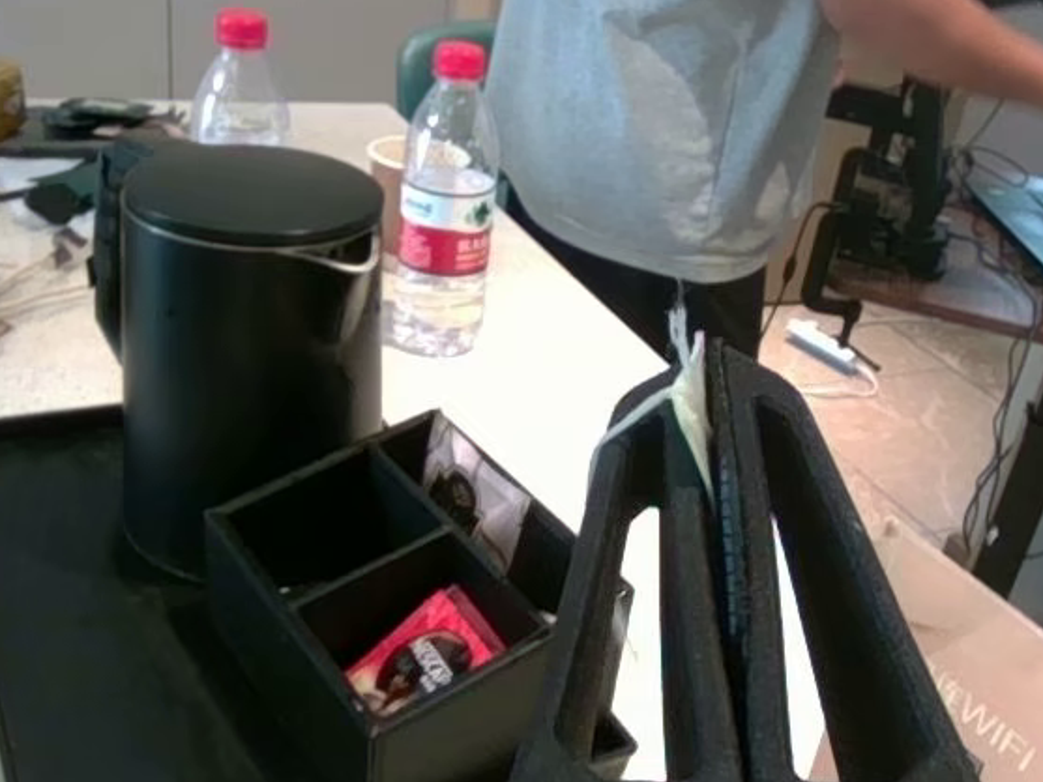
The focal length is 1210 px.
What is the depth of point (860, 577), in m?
0.10
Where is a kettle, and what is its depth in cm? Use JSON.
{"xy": [233, 270], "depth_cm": 52.5}
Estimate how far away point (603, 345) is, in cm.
89.9
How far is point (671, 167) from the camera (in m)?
1.12
